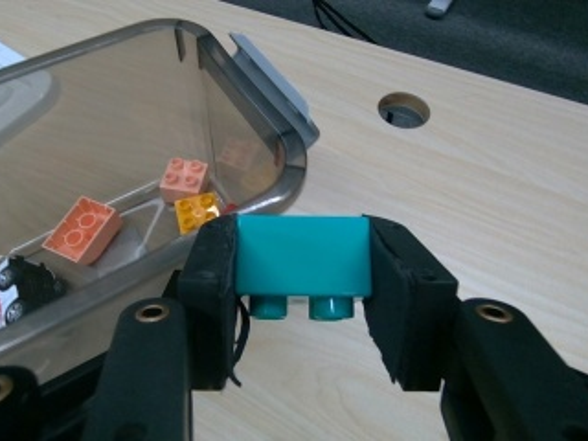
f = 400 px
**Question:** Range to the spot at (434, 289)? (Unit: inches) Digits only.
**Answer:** 2.8

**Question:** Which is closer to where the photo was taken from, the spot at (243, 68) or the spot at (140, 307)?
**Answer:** spot at (140, 307)

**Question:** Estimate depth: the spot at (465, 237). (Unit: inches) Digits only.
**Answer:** 12.6

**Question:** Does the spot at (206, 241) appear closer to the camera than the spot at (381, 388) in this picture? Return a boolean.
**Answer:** true

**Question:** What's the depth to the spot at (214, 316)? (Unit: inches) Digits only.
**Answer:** 2.8

